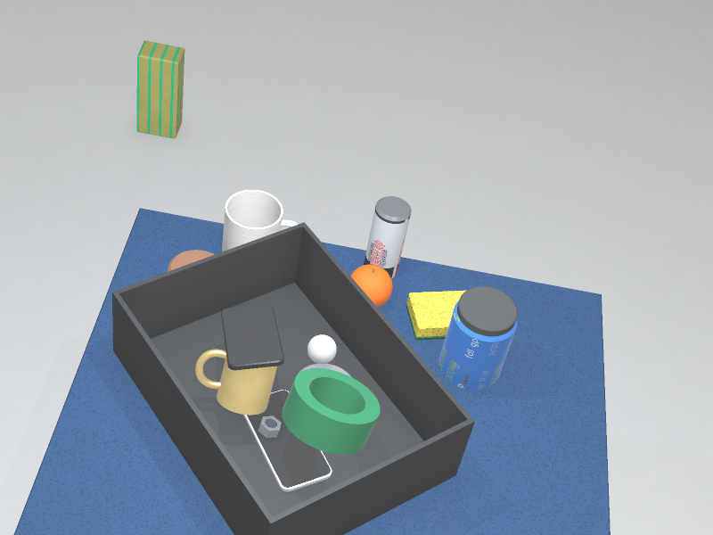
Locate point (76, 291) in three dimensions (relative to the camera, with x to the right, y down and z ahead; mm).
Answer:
(-646, 54, 2676)

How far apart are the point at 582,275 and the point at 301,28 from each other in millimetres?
1204

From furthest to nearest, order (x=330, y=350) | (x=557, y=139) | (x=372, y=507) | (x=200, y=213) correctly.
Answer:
(x=557, y=139) > (x=200, y=213) > (x=330, y=350) > (x=372, y=507)

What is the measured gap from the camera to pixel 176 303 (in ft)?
5.276

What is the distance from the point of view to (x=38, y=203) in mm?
2856

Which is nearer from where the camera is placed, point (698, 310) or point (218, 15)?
point (698, 310)

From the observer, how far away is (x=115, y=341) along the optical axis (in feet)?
5.192

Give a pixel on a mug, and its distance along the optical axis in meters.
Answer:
[239,385], 1.503 meters

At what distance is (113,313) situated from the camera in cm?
154.8

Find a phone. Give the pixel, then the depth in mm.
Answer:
(251, 337), 1511 mm

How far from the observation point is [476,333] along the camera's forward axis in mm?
1565

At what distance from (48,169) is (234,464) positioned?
1773 mm

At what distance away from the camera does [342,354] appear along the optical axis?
165.6cm

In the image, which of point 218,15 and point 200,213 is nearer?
point 200,213

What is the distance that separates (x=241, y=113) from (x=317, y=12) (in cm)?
57.4

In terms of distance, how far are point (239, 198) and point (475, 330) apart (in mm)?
418

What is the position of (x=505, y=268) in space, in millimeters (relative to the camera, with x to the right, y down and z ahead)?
(376, 3, 2924)

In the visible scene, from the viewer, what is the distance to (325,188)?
9.977 ft

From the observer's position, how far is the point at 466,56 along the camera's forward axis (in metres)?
3.551
